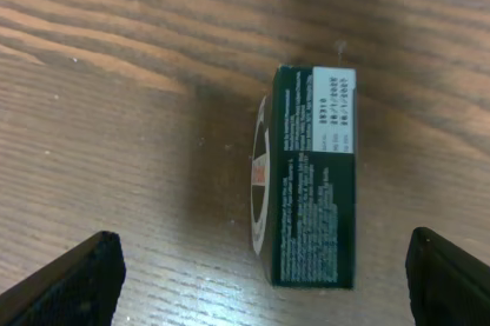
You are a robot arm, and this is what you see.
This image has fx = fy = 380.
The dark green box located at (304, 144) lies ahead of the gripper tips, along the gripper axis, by two centimetres.
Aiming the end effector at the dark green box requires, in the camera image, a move up.
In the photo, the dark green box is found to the right of the gripper.
